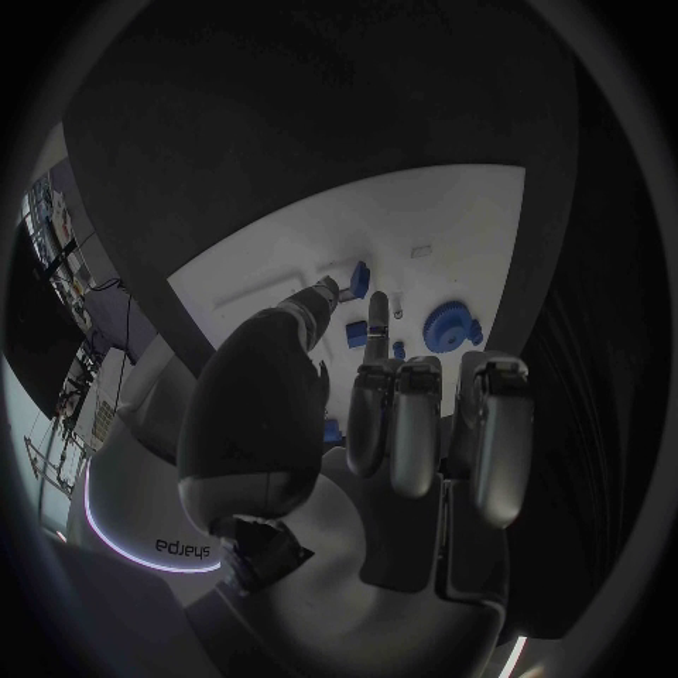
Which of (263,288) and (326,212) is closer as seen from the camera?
(326,212)

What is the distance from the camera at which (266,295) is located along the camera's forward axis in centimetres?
18.0

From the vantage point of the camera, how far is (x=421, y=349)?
233 millimetres

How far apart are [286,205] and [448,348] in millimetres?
208

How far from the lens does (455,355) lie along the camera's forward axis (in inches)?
9.39

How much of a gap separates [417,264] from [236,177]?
0.175 meters

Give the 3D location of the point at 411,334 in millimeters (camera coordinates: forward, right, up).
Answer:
(218, 83, 5)

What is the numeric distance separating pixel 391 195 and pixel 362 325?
103 mm

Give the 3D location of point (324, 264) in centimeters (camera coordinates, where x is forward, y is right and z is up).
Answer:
(17.1, -1.6, 5.5)

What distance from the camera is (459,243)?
15.2 cm

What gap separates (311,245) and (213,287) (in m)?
0.118

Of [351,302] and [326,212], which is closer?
[326,212]

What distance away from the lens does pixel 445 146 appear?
110mm

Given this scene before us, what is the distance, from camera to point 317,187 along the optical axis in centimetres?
13.7

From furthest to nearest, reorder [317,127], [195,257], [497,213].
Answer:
[195,257]
[497,213]
[317,127]

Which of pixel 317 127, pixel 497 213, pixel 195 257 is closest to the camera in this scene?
pixel 317 127

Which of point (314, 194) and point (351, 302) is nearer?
point (314, 194)

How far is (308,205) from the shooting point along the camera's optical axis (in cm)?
14.0

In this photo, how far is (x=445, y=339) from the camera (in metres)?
0.197

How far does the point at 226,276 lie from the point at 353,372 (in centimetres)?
18.3

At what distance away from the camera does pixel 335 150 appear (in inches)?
4.71

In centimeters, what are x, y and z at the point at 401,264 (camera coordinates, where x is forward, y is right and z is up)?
(16.9, 5.7, 5.6)

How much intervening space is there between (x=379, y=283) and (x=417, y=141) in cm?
10.8
